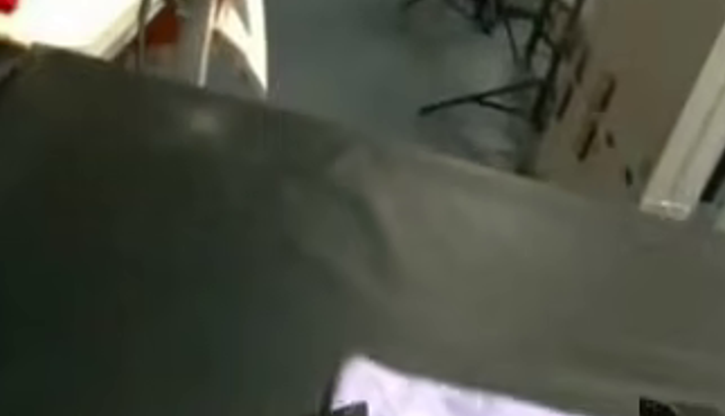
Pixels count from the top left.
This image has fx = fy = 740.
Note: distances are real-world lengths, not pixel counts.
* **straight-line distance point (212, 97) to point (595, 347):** 31.3 centimeters
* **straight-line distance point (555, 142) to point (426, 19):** 151.4 centimeters
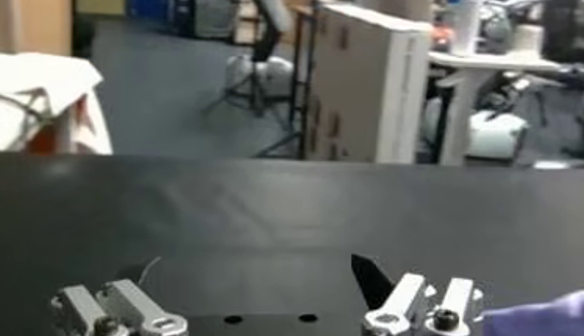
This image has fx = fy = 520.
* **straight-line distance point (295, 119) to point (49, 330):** 320.1 centimeters
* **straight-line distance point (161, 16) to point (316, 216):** 750.0 centimeters
